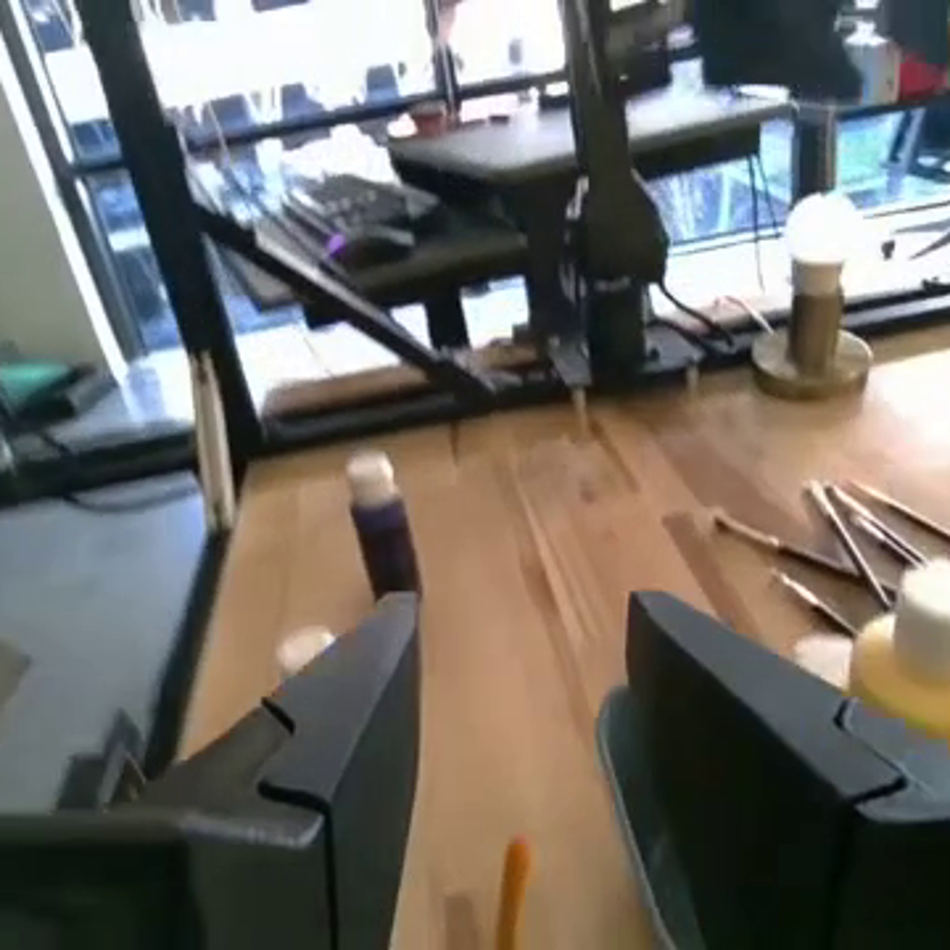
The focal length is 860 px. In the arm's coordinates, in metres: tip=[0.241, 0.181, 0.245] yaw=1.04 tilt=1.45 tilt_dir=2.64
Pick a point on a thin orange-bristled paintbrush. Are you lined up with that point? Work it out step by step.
Thin orange-bristled paintbrush: at (526, 861)
Where the gripper would land if lowered vertically: below the image
Error right in the image ≈ -0.039 m
Error up in the image ≈ 0.164 m
Image right, in the arm's axes = (cos(yaw), sin(yaw)) = (cos(1.04), sin(1.04)) = (0.506, 0.862)
Image up, in the arm's axes = (-sin(yaw), cos(yaw)) = (-0.862, 0.506)
Move = error right × image right + error up × image up = -0.039 × (0.506, 0.862) + 0.164 × (-0.862, 0.506) = (-0.161, 0.049) m
New position = tip + move = (0.241, 0.181) + (-0.161, 0.049) = (0.080, 0.230) m
Length of the move = √((-0.161)² + 0.049²) = 0.168 m
Lined up (within 0.02 m)? 0.168 ≥ 0.02, so no
